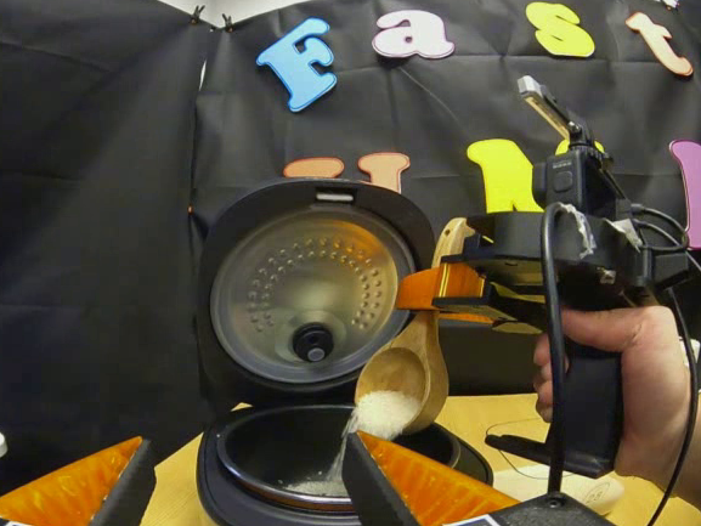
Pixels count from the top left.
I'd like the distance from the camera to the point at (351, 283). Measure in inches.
13.4 inches
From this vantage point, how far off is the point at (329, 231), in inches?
12.0 inches
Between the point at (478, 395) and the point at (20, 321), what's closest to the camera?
the point at (20, 321)
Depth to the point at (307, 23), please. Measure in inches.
36.3 inches
